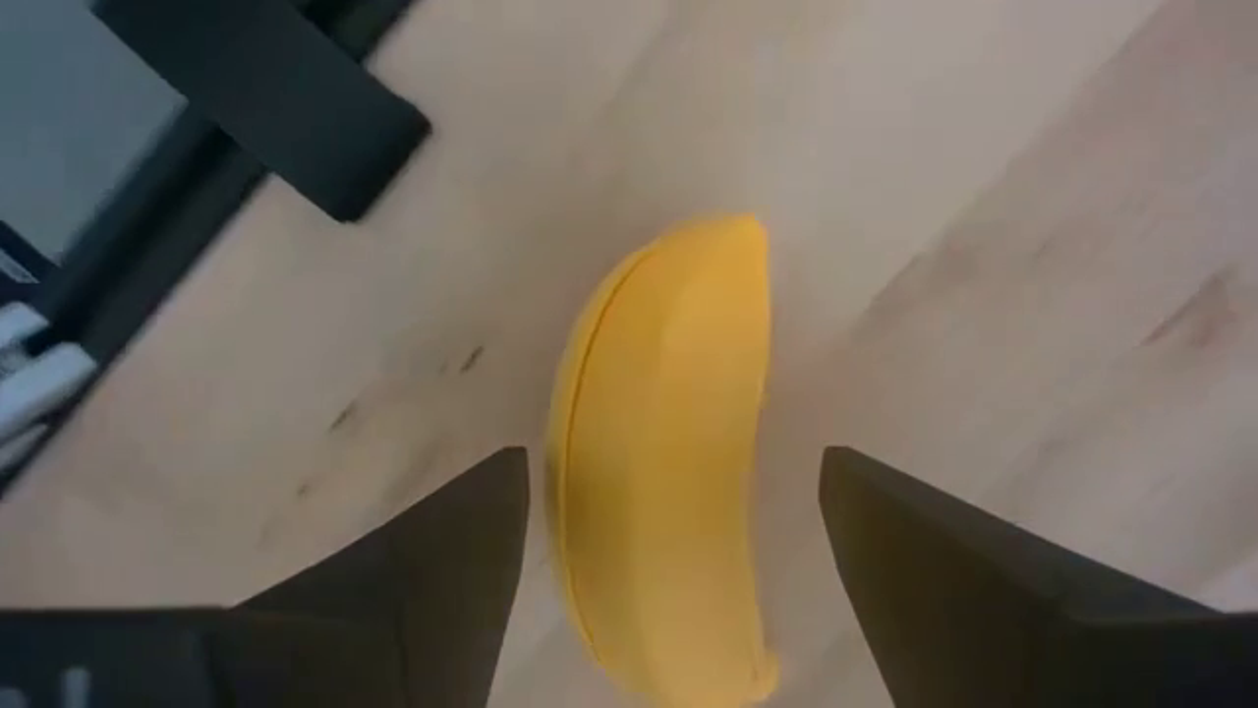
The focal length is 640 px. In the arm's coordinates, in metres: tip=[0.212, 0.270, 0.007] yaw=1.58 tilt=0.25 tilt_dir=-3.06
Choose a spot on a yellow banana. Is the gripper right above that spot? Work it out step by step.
Yellow banana: at (665, 360)
Spot straight below the gripper: (685, 466)
Gap right in the picture ≈ -0.005 m
Gap up in the picture ≈ 0.019 m
Picture right, in the arm's axes = (cos(yaw), sin(yaw)) = (cos(1.58), sin(1.58)) = (-0.009, 1.000)
Picture up, in the arm's axes = (-sin(yaw), cos(yaw)) = (-1.000, -0.009)
Move = gap right × picture right + gap up × picture up = -0.005 × (-0.009, 1.000) + 0.019 × (-1.000, -0.009) = (-0.019, -0.005) m
New position = tip + move = (0.212, 0.270) + (-0.019, -0.005) = (0.193, 0.265) m
Distance to move = √((-0.019)² + (-0.005)²) = 0.01965 m
Lined up (within 0.02 m)? 0.01965 < 0.02, so yes
